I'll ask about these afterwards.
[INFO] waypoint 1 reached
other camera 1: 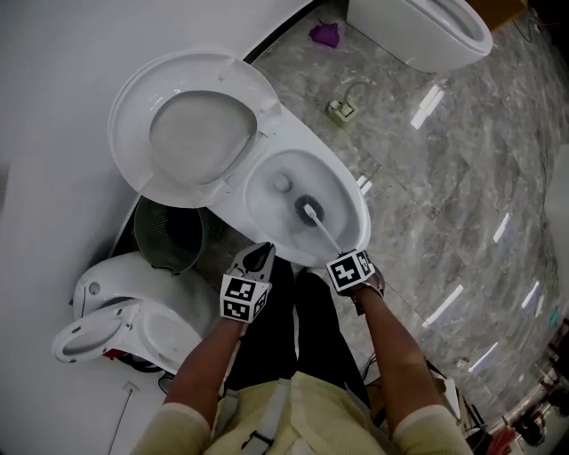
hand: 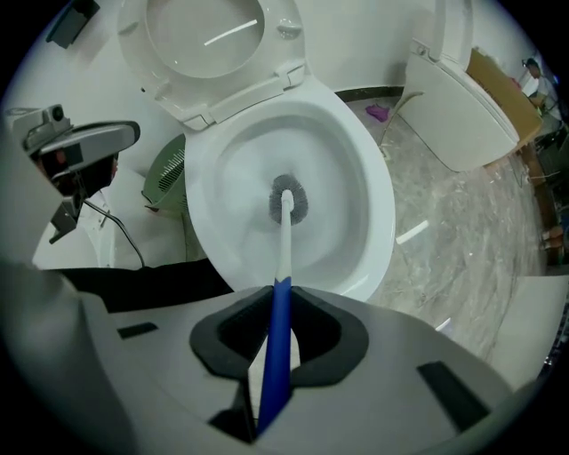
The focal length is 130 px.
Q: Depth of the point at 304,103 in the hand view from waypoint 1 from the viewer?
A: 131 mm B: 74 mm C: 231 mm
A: C
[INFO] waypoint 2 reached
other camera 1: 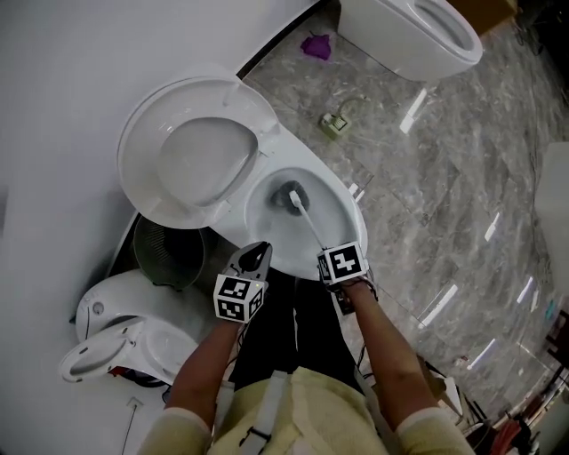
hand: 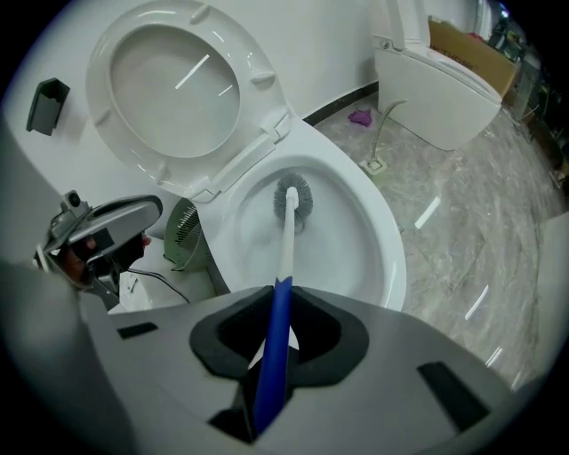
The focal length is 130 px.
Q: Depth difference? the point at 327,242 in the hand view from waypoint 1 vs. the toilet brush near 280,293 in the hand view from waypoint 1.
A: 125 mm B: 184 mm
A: B
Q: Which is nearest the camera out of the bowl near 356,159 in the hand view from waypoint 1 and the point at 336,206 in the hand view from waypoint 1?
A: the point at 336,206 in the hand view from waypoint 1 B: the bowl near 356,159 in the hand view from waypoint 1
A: B
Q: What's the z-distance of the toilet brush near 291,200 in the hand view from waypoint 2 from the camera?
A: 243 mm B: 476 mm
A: A
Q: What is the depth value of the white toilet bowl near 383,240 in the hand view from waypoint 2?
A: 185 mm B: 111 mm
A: A
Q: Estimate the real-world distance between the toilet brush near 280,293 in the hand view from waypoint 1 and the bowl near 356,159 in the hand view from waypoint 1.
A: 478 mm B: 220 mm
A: B
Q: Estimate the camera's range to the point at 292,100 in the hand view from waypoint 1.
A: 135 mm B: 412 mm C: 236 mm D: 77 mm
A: C
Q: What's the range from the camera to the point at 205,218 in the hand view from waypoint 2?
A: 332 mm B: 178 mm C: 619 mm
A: A
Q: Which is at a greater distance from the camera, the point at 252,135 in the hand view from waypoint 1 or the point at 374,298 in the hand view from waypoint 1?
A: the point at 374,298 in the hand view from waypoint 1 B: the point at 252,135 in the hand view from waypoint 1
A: A
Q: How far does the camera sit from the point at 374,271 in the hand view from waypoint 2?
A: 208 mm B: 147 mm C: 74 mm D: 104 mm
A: A
